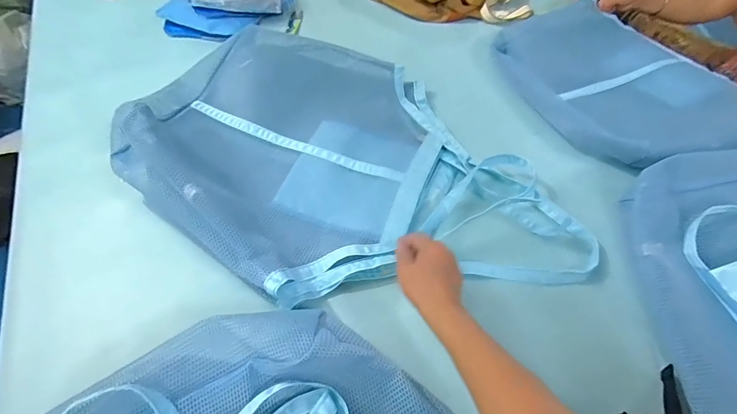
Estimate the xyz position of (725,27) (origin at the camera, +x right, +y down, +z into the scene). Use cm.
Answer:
(116.8, -58.7, 128.5)

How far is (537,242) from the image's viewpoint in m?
0.575

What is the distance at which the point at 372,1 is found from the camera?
921 mm

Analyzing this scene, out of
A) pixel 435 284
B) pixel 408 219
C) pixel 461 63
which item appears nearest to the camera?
pixel 435 284

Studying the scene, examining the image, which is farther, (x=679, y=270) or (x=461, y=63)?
(x=461, y=63)

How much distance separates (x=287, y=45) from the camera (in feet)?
2.271

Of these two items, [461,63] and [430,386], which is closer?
[430,386]

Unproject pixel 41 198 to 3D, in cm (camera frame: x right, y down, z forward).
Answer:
(-48.6, -1.2, 58.4)

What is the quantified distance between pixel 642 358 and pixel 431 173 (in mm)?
356

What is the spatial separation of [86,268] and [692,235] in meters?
0.798

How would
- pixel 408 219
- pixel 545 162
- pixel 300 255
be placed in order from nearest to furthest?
pixel 300 255
pixel 408 219
pixel 545 162

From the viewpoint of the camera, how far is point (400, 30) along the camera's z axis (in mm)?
860

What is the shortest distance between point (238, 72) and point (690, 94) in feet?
2.620

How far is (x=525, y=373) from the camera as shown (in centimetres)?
33.0

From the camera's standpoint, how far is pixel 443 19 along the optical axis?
885mm

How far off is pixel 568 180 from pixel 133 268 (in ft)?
2.171

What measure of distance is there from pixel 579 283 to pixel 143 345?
1.791 ft

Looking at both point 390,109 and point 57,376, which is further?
point 390,109

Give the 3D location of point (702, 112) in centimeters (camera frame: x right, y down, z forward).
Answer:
(56.6, -16.0, 66.6)

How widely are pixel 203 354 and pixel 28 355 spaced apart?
0.709 feet

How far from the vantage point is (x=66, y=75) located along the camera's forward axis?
722mm

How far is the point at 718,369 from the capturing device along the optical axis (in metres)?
0.430

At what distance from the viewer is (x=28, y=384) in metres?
0.421
